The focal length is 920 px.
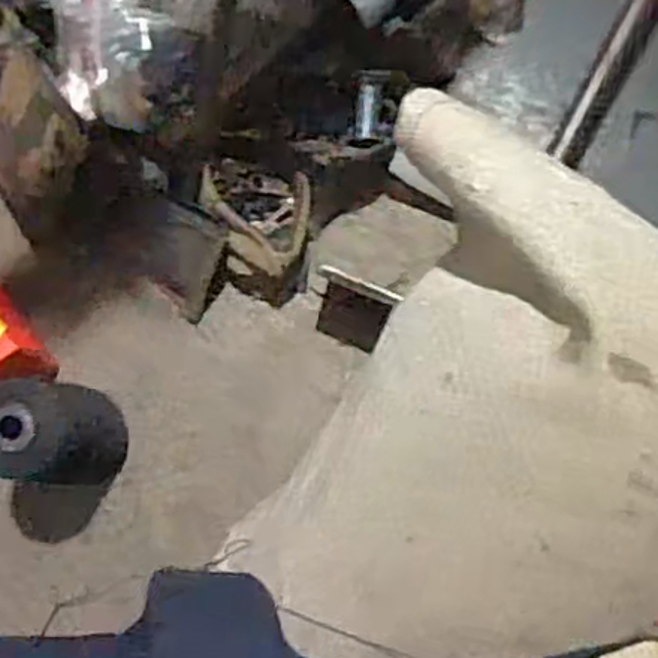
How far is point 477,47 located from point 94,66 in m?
0.316

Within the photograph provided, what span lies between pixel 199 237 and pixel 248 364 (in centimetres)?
11.4

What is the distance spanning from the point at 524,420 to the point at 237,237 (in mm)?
441

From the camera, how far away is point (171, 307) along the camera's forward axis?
2.575ft

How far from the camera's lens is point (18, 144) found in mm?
710

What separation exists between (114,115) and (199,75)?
0.071 metres

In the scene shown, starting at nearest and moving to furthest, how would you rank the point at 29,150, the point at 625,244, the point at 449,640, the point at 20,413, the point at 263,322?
the point at 449,640, the point at 625,244, the point at 20,413, the point at 29,150, the point at 263,322

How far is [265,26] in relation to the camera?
2.378ft

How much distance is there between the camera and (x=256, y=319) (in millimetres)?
792

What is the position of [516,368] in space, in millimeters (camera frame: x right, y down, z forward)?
(72, 16, 361)

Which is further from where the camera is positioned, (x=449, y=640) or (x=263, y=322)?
(x=263, y=322)

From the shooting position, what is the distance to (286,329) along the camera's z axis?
790mm

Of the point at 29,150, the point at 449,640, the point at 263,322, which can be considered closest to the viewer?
the point at 449,640

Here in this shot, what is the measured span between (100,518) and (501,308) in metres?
0.485

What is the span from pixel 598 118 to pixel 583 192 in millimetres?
457

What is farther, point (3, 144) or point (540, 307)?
point (3, 144)

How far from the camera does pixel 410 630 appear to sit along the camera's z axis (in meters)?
0.343

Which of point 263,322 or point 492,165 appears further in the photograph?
point 263,322

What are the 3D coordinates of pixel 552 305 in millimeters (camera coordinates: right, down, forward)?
(87, -8, 372)

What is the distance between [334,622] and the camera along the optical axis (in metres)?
0.353

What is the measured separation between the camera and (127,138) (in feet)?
2.392

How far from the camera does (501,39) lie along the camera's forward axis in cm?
81.5

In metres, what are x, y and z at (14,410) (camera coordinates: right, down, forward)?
(-0.218, 0.056, 0.621)
